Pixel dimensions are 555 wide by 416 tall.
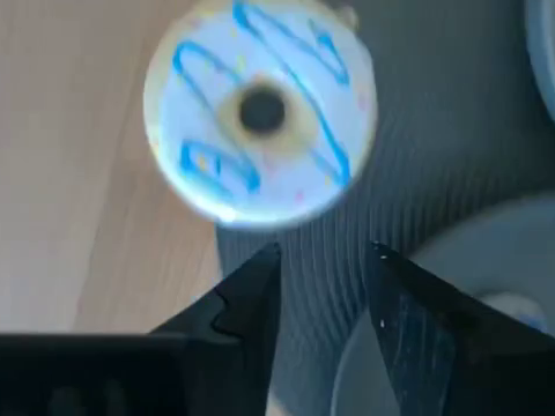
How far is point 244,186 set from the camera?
126 millimetres

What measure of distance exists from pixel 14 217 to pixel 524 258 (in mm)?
223

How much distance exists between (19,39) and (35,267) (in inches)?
3.52

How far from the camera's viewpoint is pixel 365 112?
0.125 metres

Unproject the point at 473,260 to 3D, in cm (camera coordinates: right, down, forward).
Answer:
(8.9, 2.4, 16.7)

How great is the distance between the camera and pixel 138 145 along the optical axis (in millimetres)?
150

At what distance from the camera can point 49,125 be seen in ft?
0.480

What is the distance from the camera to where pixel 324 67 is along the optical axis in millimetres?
120

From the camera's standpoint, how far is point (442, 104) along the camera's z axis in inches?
6.03

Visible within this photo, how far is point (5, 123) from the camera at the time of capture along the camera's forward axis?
0.145 meters

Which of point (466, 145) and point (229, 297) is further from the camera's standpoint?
point (466, 145)

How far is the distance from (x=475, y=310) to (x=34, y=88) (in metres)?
0.162

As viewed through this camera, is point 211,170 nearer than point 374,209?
Yes

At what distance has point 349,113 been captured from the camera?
0.124 m

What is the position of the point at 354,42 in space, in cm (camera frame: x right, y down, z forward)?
(2.5, -5.5, 12.2)

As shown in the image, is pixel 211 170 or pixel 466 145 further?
pixel 466 145

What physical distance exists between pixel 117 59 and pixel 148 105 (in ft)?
0.125

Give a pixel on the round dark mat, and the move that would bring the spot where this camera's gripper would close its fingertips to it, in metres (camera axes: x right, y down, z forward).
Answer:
[439,150], offset (0.056, -0.043, 0.049)
